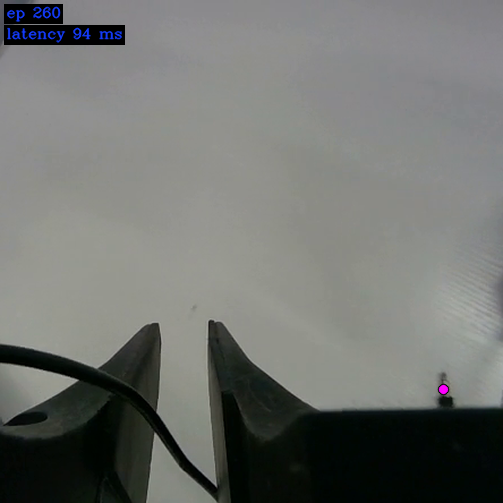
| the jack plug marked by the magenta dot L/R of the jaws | right |
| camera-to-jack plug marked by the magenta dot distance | 276 mm |
